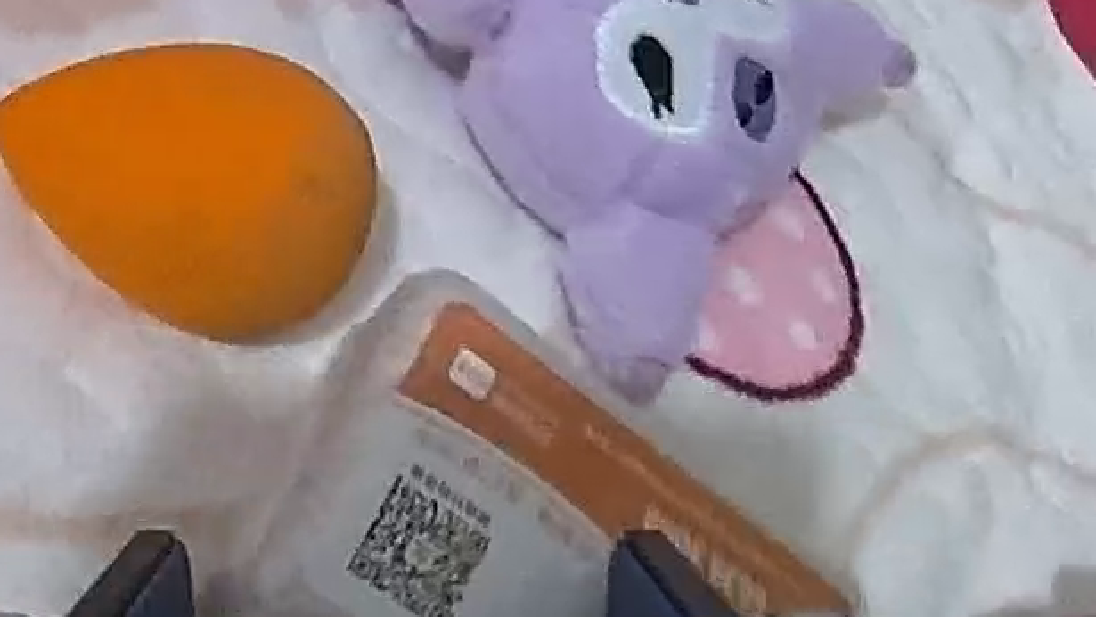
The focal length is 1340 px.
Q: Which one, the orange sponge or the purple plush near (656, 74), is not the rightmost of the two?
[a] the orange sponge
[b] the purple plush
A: a
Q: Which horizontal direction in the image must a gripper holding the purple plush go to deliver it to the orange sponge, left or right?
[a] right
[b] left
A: b
